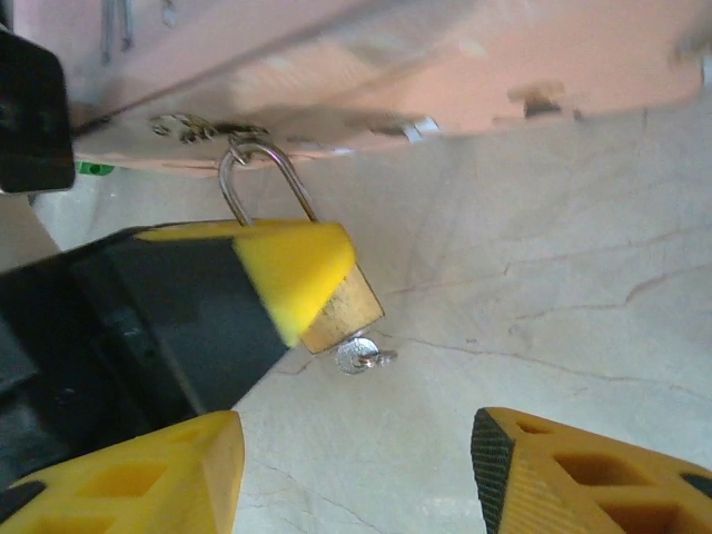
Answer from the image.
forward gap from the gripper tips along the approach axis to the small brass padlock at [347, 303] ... 5.8 cm
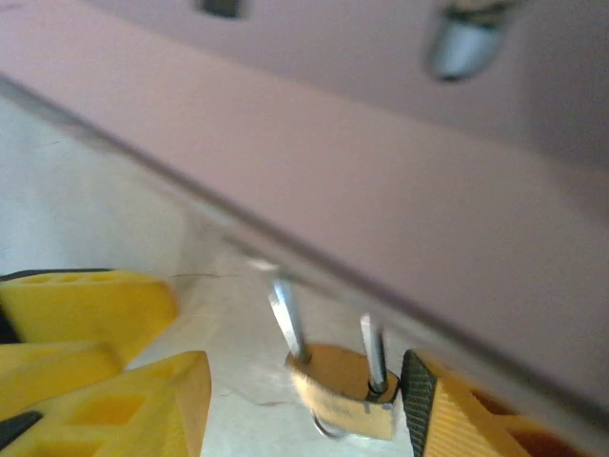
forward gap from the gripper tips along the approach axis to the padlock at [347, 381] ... 0.7 cm
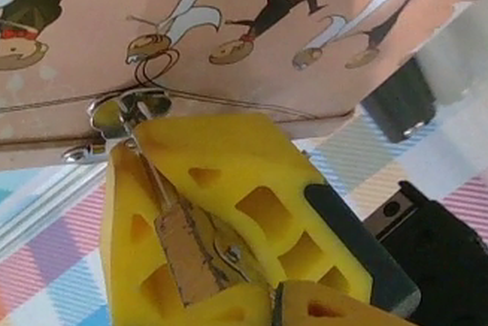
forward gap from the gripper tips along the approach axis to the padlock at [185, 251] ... 1.4 cm
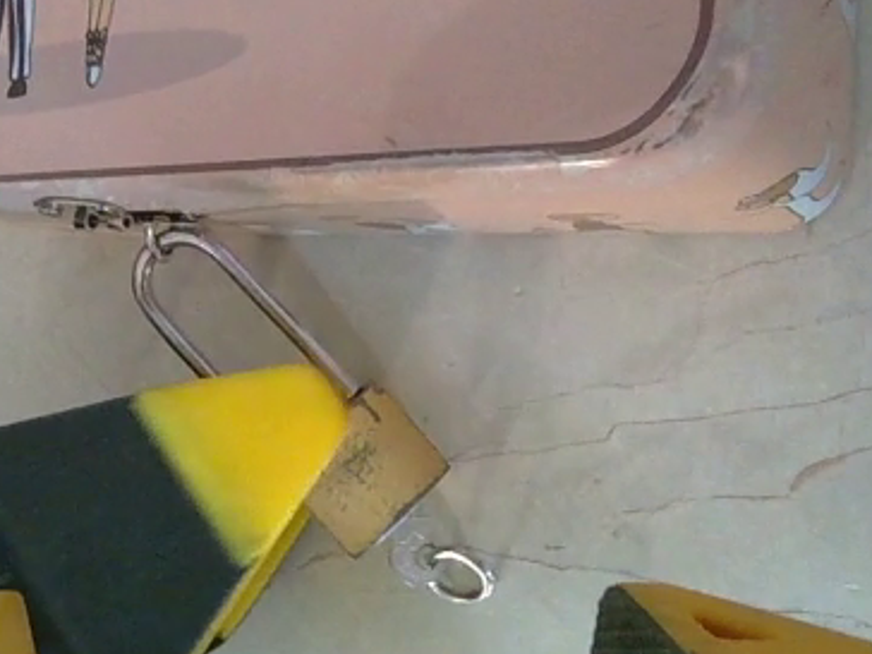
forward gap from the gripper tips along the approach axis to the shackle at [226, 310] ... 16.4 cm
